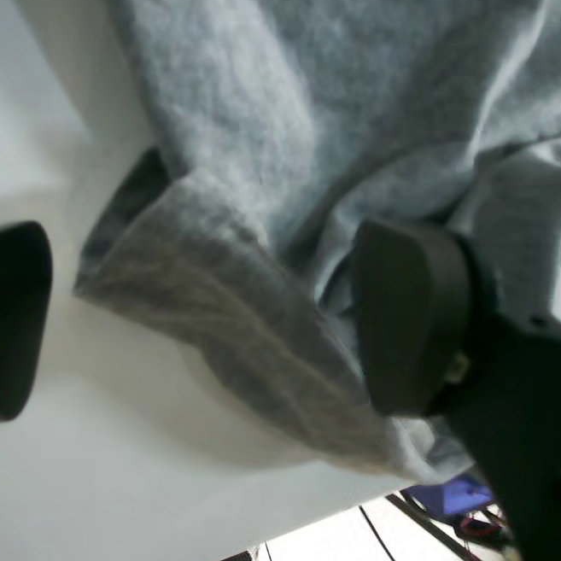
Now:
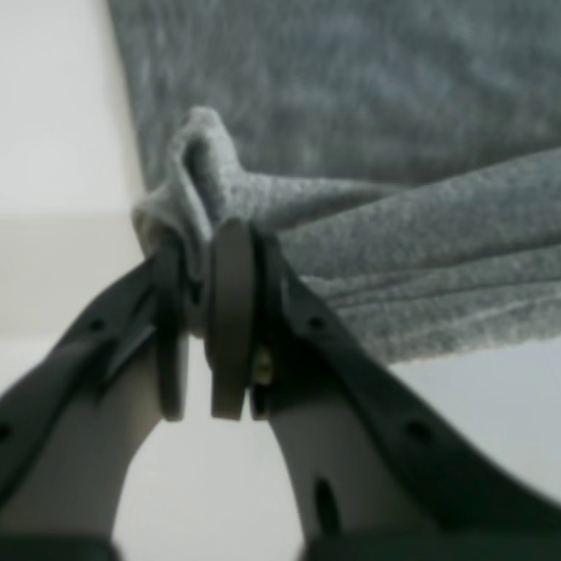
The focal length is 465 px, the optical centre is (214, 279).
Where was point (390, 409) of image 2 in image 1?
on the gripper
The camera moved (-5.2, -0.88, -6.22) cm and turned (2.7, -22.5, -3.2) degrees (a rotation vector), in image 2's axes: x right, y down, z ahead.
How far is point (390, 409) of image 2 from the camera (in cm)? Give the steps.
In image 1: it moves with the camera, so can't triangulate
Depth ≈ 6.6 cm
